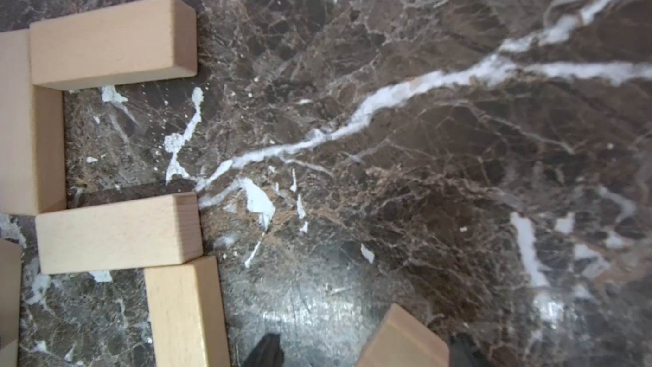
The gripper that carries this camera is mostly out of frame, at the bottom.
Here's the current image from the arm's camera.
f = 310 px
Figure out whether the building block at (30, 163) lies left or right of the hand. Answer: left
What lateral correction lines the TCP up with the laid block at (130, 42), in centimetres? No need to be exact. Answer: 11 left
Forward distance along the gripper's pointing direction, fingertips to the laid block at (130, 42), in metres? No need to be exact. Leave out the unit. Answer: 0.09
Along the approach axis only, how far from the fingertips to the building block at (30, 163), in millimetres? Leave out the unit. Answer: 81
